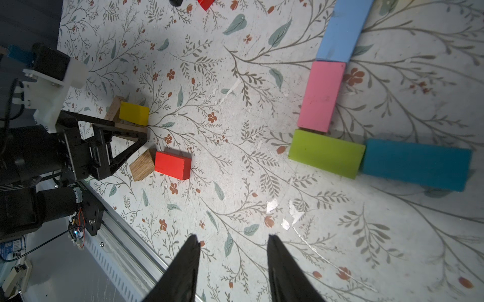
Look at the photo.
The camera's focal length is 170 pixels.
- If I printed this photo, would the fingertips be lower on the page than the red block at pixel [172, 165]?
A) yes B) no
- A
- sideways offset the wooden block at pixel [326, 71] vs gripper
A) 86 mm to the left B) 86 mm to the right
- B
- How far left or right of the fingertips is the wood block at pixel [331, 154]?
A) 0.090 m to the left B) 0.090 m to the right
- B
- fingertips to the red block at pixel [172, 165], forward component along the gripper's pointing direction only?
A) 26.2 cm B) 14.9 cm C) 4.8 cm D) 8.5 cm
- B
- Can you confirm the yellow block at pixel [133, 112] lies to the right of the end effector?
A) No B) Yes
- A
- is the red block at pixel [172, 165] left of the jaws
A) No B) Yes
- B
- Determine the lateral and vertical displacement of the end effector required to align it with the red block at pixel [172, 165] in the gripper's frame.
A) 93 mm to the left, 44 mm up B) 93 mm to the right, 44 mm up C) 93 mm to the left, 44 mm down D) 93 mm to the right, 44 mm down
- C
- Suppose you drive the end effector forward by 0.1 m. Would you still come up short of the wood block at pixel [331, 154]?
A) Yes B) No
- B
